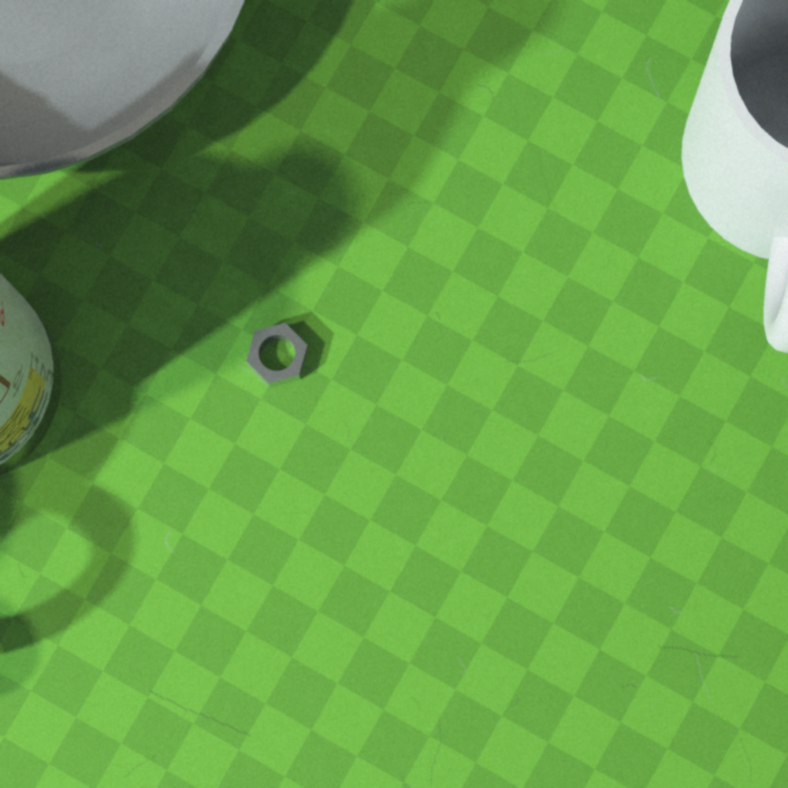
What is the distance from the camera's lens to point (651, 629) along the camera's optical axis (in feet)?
2.240

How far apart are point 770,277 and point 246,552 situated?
6.73 inches

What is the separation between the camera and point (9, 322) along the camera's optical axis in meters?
0.619

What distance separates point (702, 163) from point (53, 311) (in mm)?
196

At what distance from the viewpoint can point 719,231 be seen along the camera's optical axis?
0.698 m

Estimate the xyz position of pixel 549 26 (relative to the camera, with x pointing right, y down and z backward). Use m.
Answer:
(0.047, -0.111, -0.712)

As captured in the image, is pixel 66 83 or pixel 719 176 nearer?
pixel 719 176

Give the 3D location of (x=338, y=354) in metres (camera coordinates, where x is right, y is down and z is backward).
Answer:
(-0.016, -0.012, -0.698)

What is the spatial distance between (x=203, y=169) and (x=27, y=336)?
0.300 feet

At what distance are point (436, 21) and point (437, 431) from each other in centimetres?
12.5

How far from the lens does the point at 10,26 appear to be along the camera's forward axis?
2.337ft

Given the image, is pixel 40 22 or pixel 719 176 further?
pixel 40 22

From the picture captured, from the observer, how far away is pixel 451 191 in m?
0.705

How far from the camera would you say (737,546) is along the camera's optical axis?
686mm

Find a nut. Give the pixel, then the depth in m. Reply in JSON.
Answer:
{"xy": [270, 336], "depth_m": 0.692}

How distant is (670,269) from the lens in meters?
0.699

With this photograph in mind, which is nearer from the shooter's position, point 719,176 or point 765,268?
point 719,176

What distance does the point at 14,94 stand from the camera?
70.8cm
